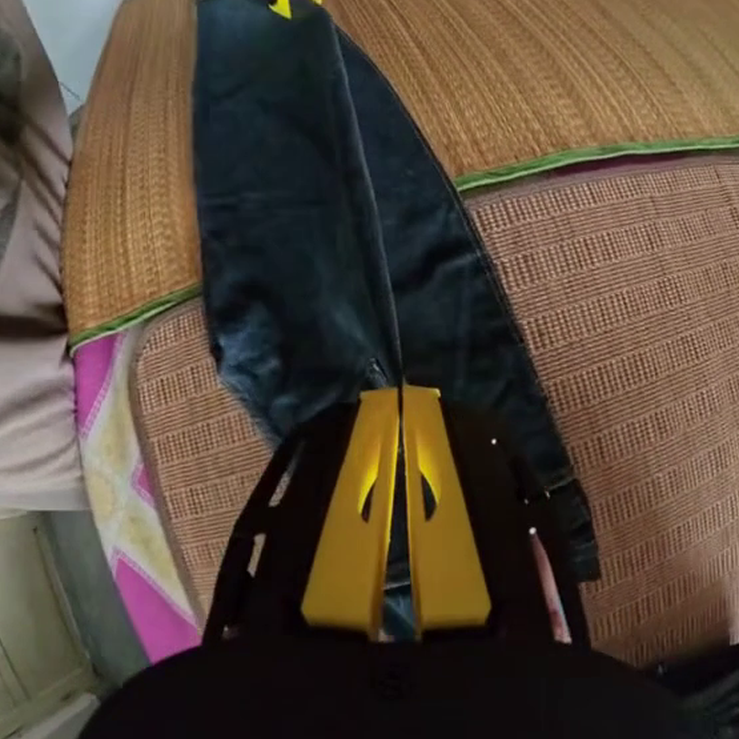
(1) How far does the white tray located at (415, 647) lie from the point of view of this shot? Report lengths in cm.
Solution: not in the image
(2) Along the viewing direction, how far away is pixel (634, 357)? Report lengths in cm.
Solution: roughly 32.5 centimeters
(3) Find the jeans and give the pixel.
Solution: (306, 207)
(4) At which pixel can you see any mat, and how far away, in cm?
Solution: (719, 340), 30.8 centimeters
